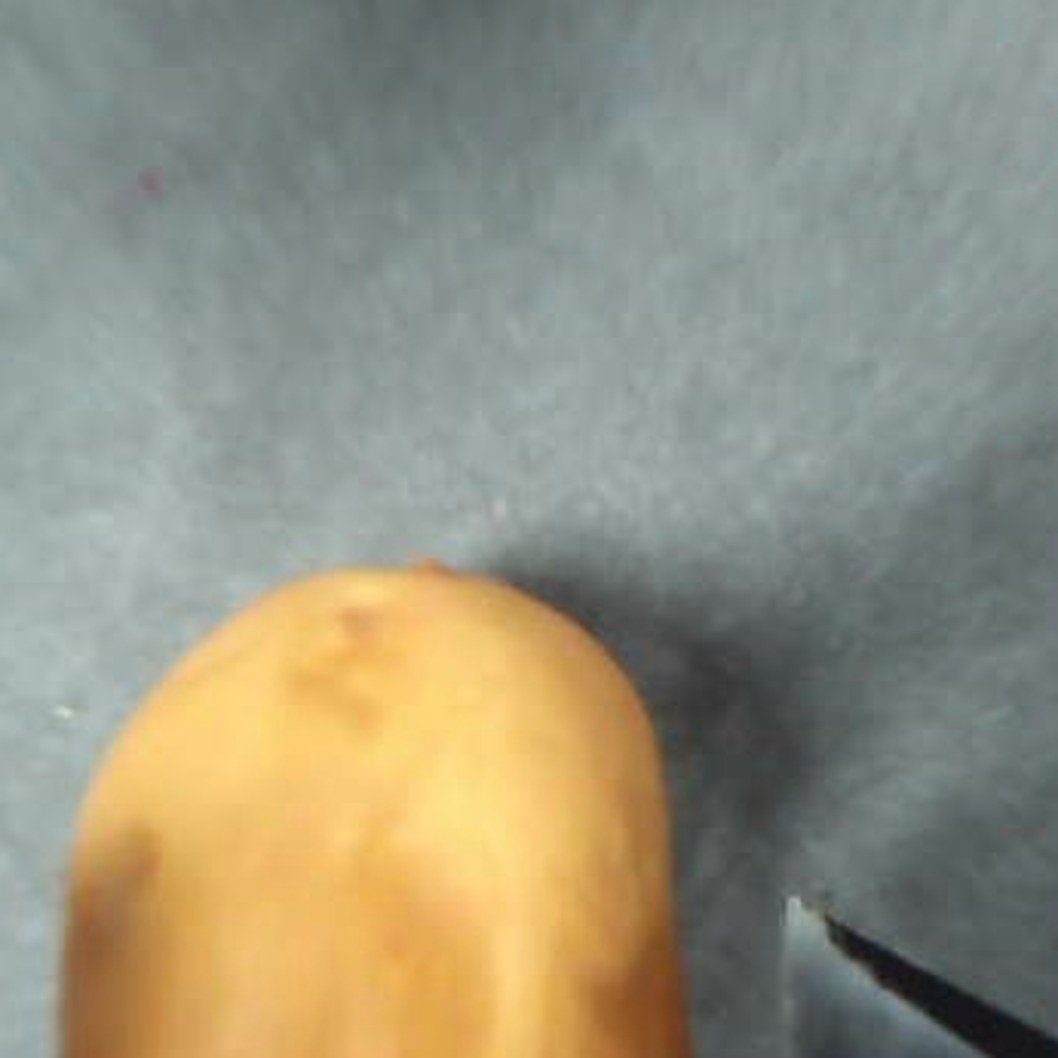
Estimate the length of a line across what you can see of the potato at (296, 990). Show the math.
Physical size ≈ 5.5 cm
Edge pixels: (62, 990), (679, 990)
Size in the image = 679 − 62 = 617 px
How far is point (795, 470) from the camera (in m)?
0.166
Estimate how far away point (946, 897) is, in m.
0.159
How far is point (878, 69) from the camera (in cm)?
16.7
